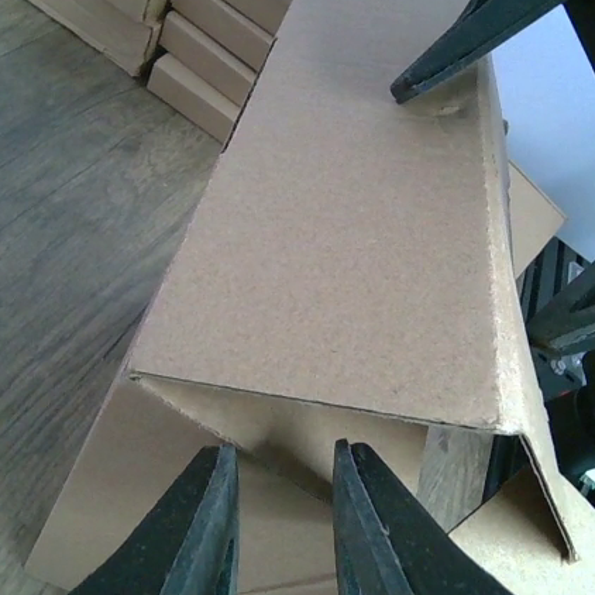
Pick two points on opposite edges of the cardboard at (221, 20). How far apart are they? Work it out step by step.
Physical size ≈ 3.1 cm
Edge pixels: (210, 36), (231, 7)
Size in the image = √((231 - 210)² + (36 - 7)²) = 36 px
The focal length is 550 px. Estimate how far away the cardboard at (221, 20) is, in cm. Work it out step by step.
Depth = focal length · physical size / size in the image = 550 · 3.1 / 36 = 47.4 cm
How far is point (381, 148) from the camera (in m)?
0.13
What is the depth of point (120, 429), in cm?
12.4
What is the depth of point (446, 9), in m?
0.17
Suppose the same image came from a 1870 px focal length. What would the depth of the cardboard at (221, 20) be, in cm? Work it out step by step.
Depth = focal length · physical size / size in the image = 1870 · 3.1 / 36 = 161.0 cm
